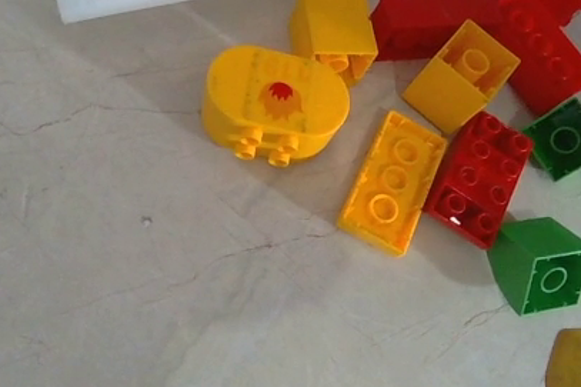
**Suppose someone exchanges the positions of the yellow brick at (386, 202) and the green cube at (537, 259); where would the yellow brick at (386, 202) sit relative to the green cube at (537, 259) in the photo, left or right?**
Right.

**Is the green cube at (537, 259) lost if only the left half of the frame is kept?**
Yes.

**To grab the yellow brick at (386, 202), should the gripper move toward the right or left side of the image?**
Right.

